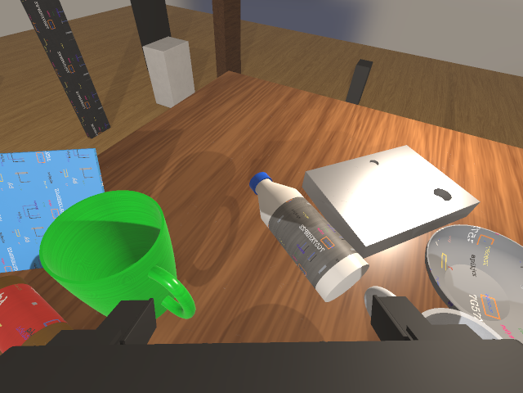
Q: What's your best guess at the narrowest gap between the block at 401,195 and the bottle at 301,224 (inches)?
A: 0.8
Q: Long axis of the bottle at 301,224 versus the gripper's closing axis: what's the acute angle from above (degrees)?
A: 59
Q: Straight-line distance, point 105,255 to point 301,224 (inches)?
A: 8.1
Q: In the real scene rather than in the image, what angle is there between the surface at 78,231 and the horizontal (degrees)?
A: 88
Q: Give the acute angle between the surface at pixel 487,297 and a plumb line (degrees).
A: 90
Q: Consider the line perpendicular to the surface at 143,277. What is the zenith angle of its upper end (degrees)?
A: 88
